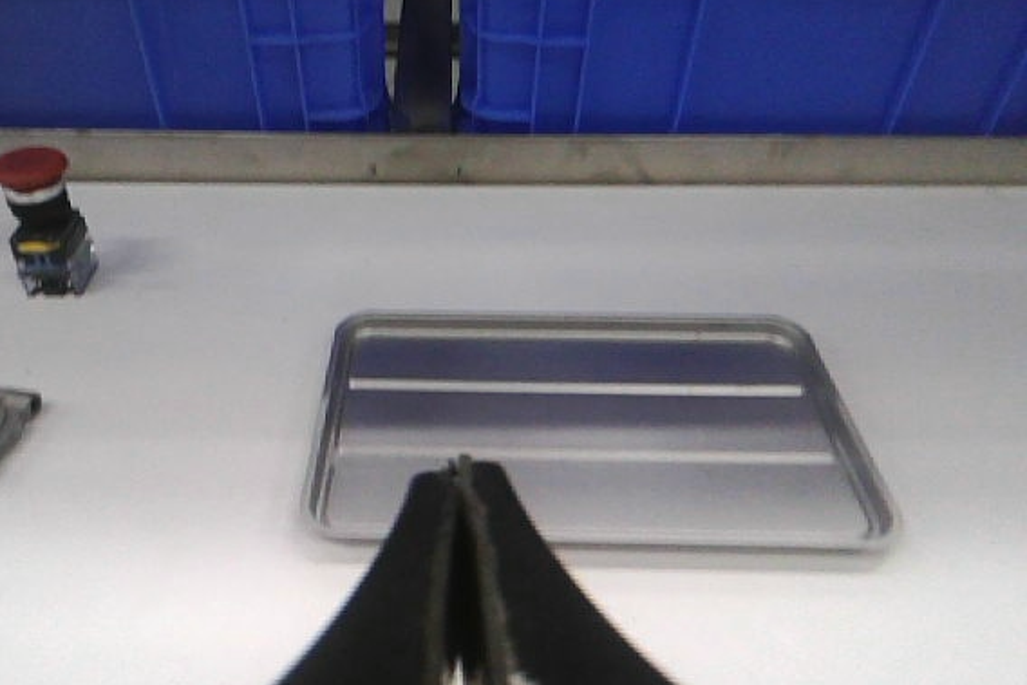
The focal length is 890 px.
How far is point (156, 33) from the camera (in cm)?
53.8
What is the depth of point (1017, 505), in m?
0.368
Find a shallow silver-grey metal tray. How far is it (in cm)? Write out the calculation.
Pixel: (639, 431)
Edges: (322, 425), (857, 435)
Size in pixels = sqrt((857 - 322)^2 + (435 - 425)^2) = 535 px
Physical size: about 23.4 cm
Depth = focal length * physical size / size in pixels = 890 * 23.4 / 535 = 38.9 cm
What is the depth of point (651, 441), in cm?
39.5
